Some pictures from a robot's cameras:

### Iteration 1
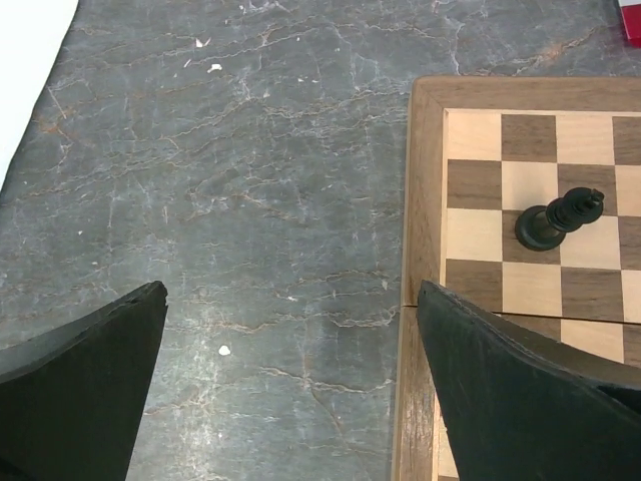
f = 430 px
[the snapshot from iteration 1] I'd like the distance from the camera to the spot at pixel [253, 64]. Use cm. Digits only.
31.2

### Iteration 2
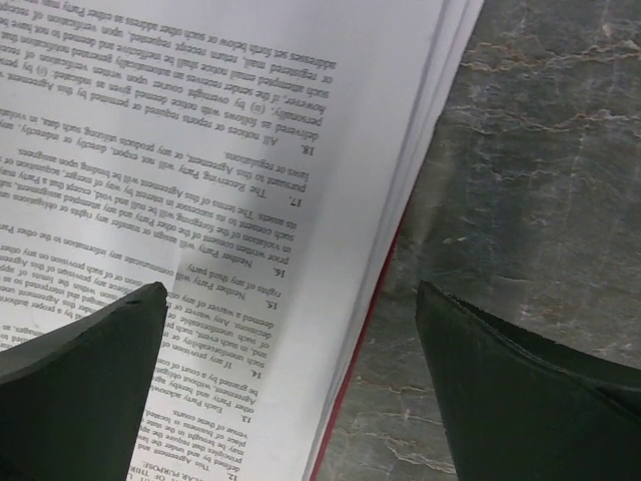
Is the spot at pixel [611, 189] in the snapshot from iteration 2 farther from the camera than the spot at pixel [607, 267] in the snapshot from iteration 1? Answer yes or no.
no
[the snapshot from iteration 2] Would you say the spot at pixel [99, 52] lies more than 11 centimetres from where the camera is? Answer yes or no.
yes
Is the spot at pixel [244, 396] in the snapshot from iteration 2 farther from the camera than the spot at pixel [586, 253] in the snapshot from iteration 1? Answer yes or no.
no
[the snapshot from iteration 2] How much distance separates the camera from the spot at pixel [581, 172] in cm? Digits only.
14.1
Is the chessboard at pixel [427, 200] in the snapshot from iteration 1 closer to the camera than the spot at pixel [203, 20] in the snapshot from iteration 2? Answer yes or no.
no
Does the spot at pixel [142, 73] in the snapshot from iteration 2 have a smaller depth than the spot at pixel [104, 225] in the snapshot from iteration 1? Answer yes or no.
yes
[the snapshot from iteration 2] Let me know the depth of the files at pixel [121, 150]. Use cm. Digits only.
15.0
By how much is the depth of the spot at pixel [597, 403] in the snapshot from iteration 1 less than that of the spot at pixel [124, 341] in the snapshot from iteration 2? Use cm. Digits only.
4.5
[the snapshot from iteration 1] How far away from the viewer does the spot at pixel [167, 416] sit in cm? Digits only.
27.1
